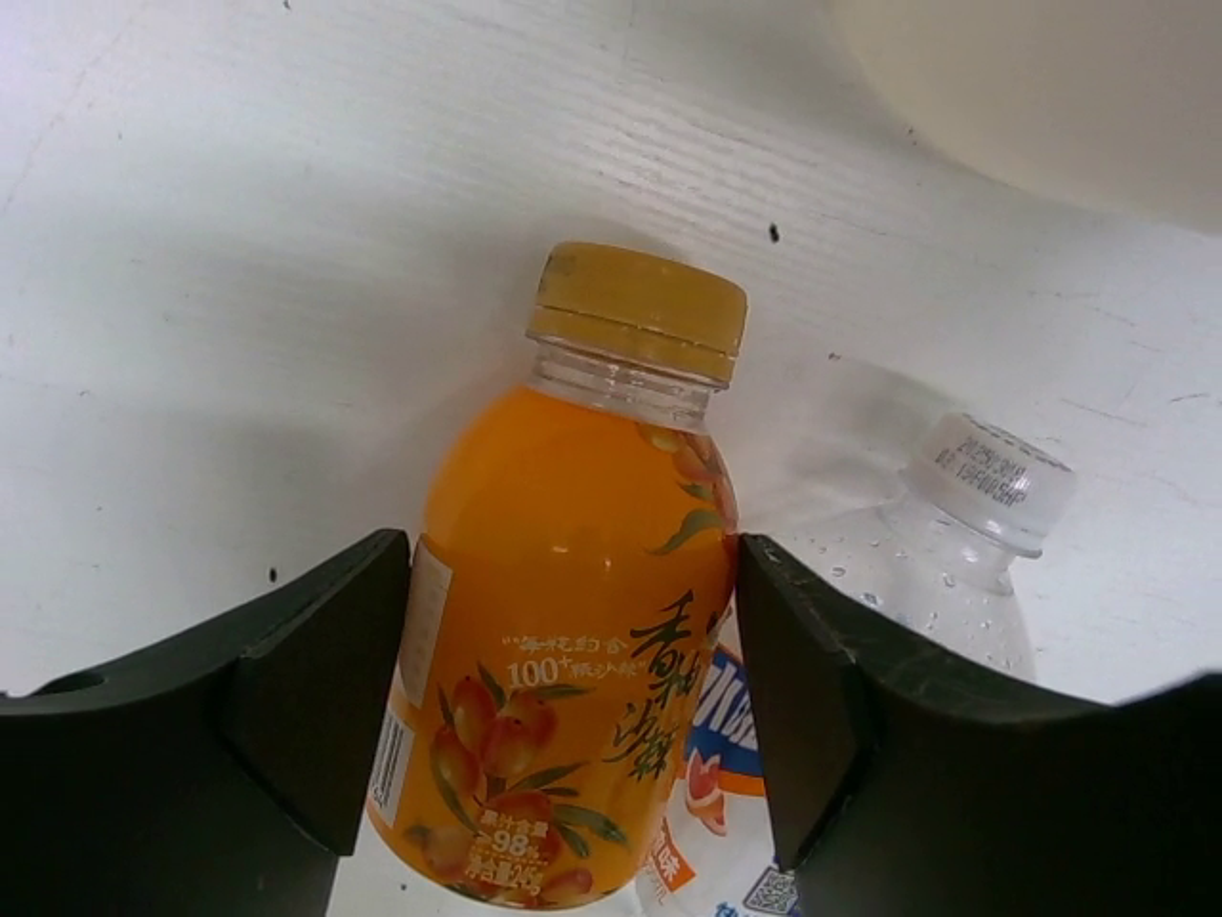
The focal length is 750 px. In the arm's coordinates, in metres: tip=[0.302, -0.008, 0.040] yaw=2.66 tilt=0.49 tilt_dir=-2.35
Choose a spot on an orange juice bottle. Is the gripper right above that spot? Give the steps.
Orange juice bottle: at (575, 564)
Where the gripper would land: (569, 550)
Error right in the image: about -0.002 m
Error up in the image: about 0.012 m
Image right, in the arm's axes = (cos(yaw), sin(yaw)) = (cos(2.66), sin(2.66)) = (-0.886, 0.463)
Image up, in the arm's axes = (-sin(yaw), cos(yaw)) = (-0.463, -0.886)
Move = error right * image right + error up * image up = -0.002 * (-0.886, 0.463) + 0.012 * (-0.463, -0.886) = (-0.004, -0.012) m
Target = tip + move = (0.302, -0.008) + (-0.004, -0.012) = (0.298, -0.020) m
Length of the move = sqrt((-0.004)^2 + (-0.012)^2) = 0.013 m
Lined up (within 0.02 m)? 0.013 < 0.02, so yes
